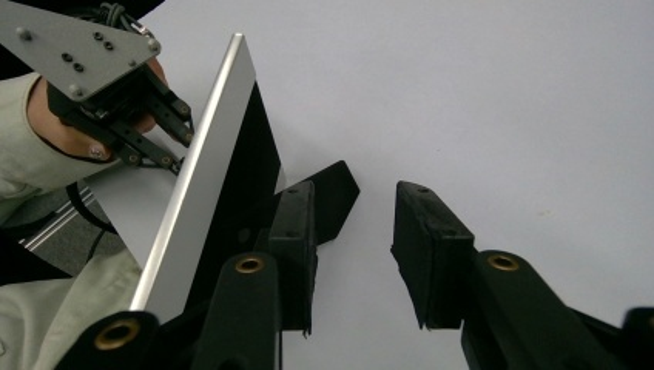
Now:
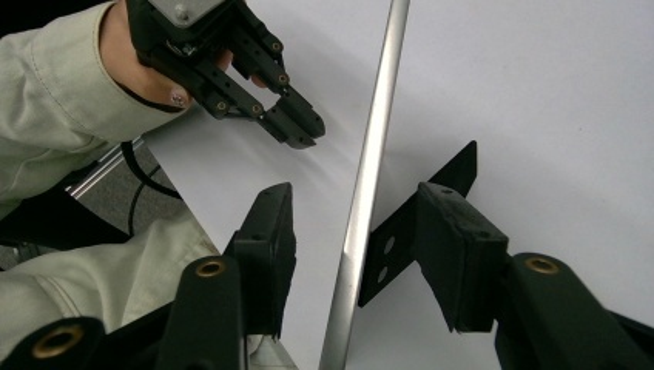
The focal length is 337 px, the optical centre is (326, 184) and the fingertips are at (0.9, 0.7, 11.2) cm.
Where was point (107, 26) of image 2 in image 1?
[36, 93]
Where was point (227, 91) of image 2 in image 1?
[138, 146]
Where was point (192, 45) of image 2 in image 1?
[104, 110]
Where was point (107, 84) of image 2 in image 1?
[33, 140]
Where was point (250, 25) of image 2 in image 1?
[160, 92]
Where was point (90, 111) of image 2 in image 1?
[19, 163]
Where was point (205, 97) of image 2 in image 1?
[117, 151]
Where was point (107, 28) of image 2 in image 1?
[35, 94]
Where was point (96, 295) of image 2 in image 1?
[21, 322]
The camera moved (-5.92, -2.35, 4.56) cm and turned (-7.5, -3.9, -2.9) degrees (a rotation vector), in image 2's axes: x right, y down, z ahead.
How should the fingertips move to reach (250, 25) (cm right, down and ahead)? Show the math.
Match in image 1: (160, 92)
Lens distortion: small
With the camera's turn undone = (160, 92) rotated by (7.5, 3.9, 2.9) degrees = (187, 38)
Disparity in x = 187 − 250 = -63 px
Pixels from centre = 187 − 326 = -139 px
Depth = (focal length × move right − pixels from centre × move ahead) ÷ disparity = (337 × (-5.92) − (-139) × 4.56) ÷ (-63) = (-1995.04 − (-633.84)) ÷ (-63) = -1361.2 ÷ (-63) = 21.6 cm
Right of the camera ≈ -4.9 cm
Down from the camera ≈ -10.4 cm
From the fingertips = (right, down, depth) − fingertips = (-4.9, -10.4, 21.6) − (0.9, 0.7, 11.2) = (-5.8, -11.1, 10.4) cm
Between the fingers? no
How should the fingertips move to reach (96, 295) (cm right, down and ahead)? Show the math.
Match in image 1: (21, 322)
Lens distortion: small
With the camera's turn undone = (21, 322) rotated by (7.5, 3.9, 2.9) degrees = (66, 253)
Disparity in y = 253 − 295 = -42 px
Pixels from centre = 253 − 184 = 69 px
Depth = (focal length × move down − pixels from centre × move ahead) ÷ disparity = (337 × (-2.35) − 69 × 4.56) ÷ (-42) = (-791.95 − 314.64) ÷ (-42) = -1106.59 ÷ (-42) = 26.3 cm
Right of the camera ≈ -18.2 cm
Down from the camera ≈ 8.8 cm
From the fingertips = (right, down, depth) − fingertips = (-18.2, 8.8, 26.3) − (0.9, 0.7, 11.2) = (-19.1, 8.1, 15.1) cm
Between the fingers? no
